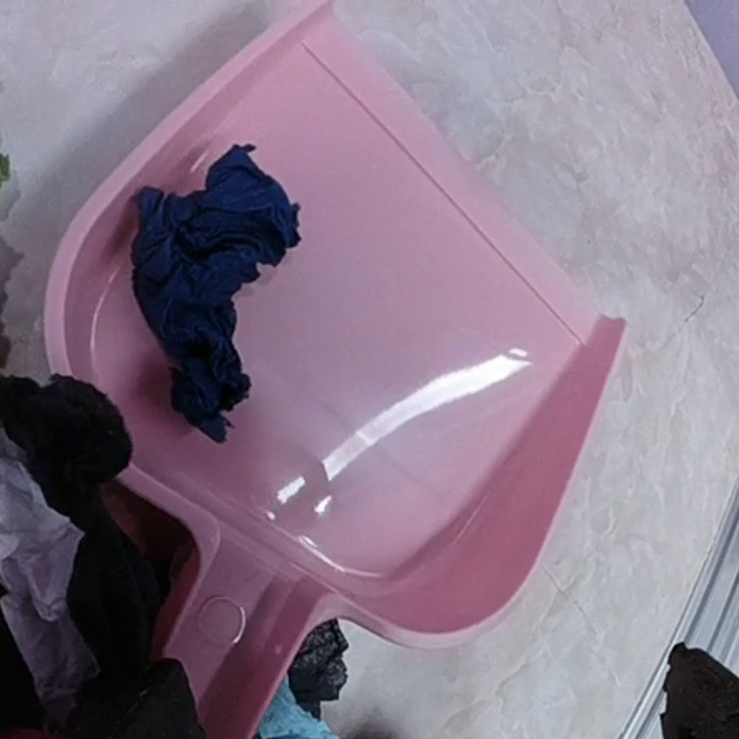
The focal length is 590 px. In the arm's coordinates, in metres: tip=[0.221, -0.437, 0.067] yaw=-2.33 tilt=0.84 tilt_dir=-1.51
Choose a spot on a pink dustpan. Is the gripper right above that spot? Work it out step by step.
Pink dustpan: pixel (427, 359)
Spot straight below the gripper: (289, 625)
Offset right in the picture ≈ 0.044 m
Offset up in the picture ≈ 0.073 m
Picture right, in the arm's axes = (cos(yaw), sin(yaw)) = (cos(-2.33), sin(-2.33)) = (-0.688, -0.725)
Picture up, in the arm's axes = (-sin(yaw), cos(yaw)) = (0.725, -0.688)
Move = offset right × picture right + offset up × picture up = 0.044 × (-0.688, -0.725) + 0.073 × (0.725, -0.688) = (0.023, -0.082) m
New position = tip + move = (0.221, -0.437) + (0.023, -0.082) = (0.244, -0.519) m
Distance to move = √(0.023² + (-0.082)²) = 0.085 m
Lined up (within 0.02 m)? 0.085 ≥ 0.02, so no
